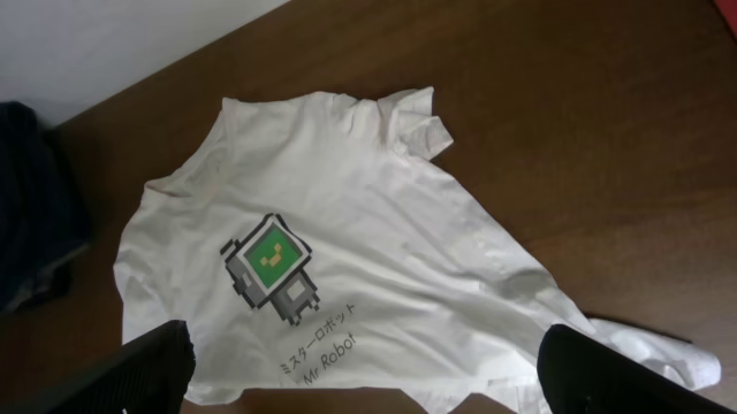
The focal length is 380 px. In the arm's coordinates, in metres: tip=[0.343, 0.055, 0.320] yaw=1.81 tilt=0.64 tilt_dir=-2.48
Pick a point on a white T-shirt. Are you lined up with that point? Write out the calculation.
White T-shirt: at (343, 277)
Where the gripper would land if lowered straight down: (456, 281)
Error right in the image ≈ -0.130 m
Error up in the image ≈ 0.002 m
Image right, in the arm's axes = (cos(yaw), sin(yaw)) = (cos(1.81), sin(1.81)) = (-0.237, 0.972)
Image up, in the arm's axes = (-sin(yaw), cos(yaw)) = (-0.972, -0.237)
Move = error right × image right + error up × image up = -0.130 × (-0.237, 0.972) + 0.002 × (-0.972, -0.237) = (0.029, -0.127) m
Target = tip + move = (0.343, 0.055) + (0.029, -0.127) = (0.372, -0.072) m
Distance to move = √(0.029² + (-0.127)²) = 0.130 m
Lined up (within 0.02 m)? 0.130 ≥ 0.02, so no
